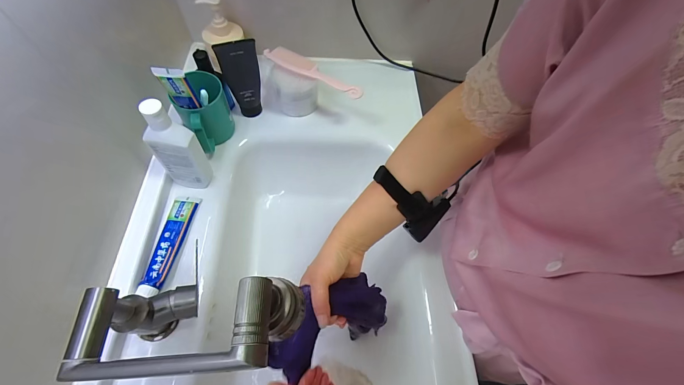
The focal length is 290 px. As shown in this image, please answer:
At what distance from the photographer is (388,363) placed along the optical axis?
0.478 m

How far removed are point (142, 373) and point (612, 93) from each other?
386 mm

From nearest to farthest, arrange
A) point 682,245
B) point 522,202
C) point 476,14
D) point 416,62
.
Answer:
point 682,245, point 522,202, point 476,14, point 416,62

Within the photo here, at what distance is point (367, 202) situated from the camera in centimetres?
38.1

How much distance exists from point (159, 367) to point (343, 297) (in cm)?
21.5

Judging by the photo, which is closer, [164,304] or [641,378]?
[641,378]

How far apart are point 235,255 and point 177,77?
0.365 metres

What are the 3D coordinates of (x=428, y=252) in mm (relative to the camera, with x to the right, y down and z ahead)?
(144, 99, 481)

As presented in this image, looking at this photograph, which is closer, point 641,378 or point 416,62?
point 641,378

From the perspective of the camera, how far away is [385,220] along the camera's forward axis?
1.248 feet

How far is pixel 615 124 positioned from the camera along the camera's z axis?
0.630ft

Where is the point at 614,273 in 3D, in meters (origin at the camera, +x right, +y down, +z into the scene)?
(0.186, 0.055, 0.198)

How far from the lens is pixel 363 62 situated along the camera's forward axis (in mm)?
690

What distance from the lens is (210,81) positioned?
0.499 metres

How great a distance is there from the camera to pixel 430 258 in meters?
0.481

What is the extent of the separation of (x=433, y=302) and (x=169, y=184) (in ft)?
1.594

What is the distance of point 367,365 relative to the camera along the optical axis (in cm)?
50.3

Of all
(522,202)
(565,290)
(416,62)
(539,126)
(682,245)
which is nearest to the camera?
(682,245)

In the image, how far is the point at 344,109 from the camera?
615mm

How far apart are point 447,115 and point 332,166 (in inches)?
12.30

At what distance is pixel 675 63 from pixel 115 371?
1.401 ft

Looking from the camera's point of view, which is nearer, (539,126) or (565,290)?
(565,290)

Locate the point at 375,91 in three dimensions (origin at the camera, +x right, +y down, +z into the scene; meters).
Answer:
(0.075, -0.226, 0.651)
